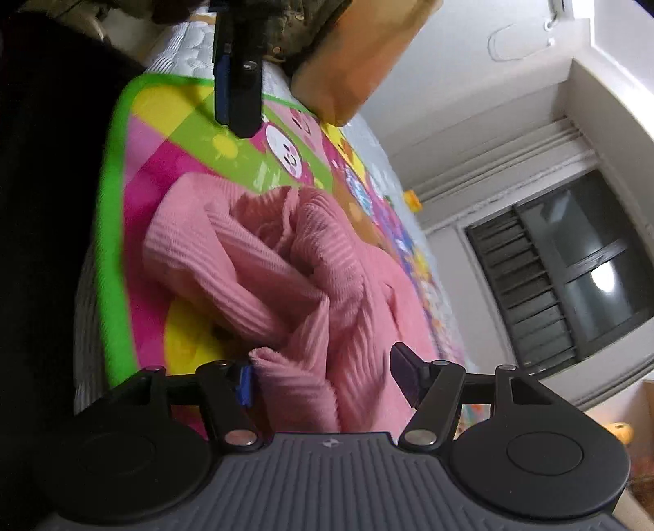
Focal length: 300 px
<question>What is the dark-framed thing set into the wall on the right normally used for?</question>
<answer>letting in light and air</answer>
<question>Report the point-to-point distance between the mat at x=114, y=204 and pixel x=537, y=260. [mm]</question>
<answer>2664 millimeters</answer>
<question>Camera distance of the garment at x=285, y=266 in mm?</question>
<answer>126 millimeters</answer>
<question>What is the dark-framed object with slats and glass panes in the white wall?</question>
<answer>a window</answer>
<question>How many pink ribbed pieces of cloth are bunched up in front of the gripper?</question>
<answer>one</answer>
